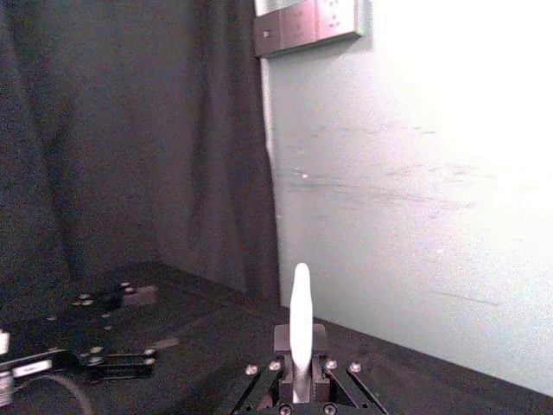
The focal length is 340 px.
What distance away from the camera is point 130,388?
403 mm

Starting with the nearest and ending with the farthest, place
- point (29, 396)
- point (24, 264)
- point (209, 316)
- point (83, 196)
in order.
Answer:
point (29, 396) → point (209, 316) → point (24, 264) → point (83, 196)

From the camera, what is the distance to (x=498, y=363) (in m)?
0.671

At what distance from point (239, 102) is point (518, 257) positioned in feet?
2.230

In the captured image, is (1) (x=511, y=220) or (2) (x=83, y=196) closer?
(1) (x=511, y=220)

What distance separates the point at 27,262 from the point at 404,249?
777mm

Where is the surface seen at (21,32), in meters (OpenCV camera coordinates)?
(-0.456, -0.315, 0.605)

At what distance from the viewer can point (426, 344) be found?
0.753 metres

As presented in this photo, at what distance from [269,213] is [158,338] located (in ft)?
1.533

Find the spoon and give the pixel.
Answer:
(300,322)

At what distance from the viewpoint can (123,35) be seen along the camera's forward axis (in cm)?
70.7

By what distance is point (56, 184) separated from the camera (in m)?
0.682

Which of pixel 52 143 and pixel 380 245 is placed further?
pixel 380 245

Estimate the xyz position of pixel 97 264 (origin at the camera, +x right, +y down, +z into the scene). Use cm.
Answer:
(-40.8, 12.9, 77.3)

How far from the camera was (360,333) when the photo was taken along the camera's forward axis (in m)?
0.485

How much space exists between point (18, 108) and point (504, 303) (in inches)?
38.48

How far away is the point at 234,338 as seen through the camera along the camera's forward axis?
493 mm

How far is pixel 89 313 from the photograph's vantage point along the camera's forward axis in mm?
325
